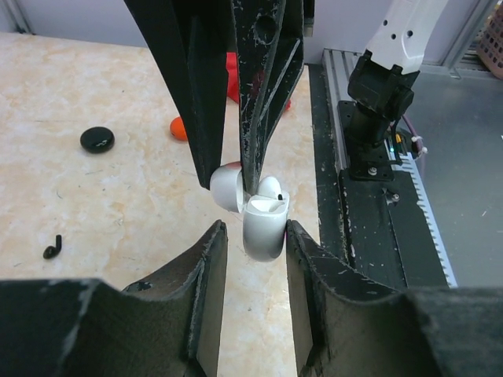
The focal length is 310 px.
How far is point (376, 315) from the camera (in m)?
0.044
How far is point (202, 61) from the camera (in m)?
0.136
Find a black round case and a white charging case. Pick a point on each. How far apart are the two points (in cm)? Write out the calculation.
Black round case: pixel (97, 139), depth ≈ 46.5 cm
White charging case: pixel (264, 229), depth ≈ 13.4 cm
Gap across the image ≈ 26.2 cm
Depth gap = 46.5 - 13.4 = 33.1 cm
Total distance = √(gap across the image² + depth gap²) = √(26.2² + 33.1²) = 42.2 cm
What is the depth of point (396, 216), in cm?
43.4
